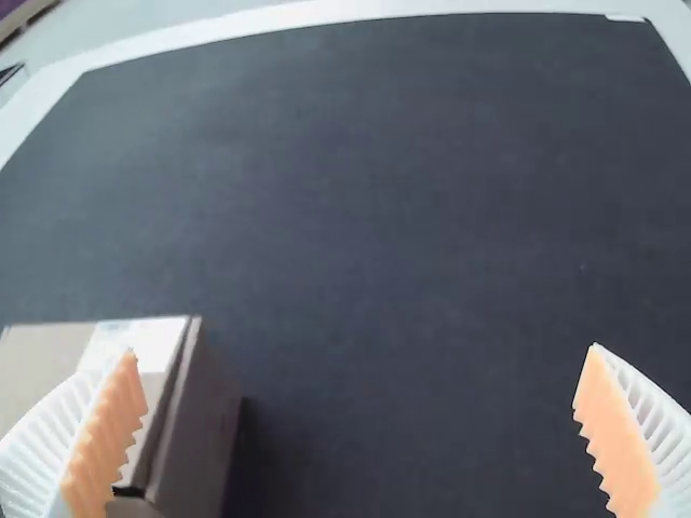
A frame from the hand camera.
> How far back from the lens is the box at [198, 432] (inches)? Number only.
12.9
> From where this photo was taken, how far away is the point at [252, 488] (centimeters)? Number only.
36.0
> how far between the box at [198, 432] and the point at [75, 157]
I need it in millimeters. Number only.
568
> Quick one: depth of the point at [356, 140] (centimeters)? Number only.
61.4
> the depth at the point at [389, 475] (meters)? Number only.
0.352
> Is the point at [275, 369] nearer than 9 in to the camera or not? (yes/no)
No
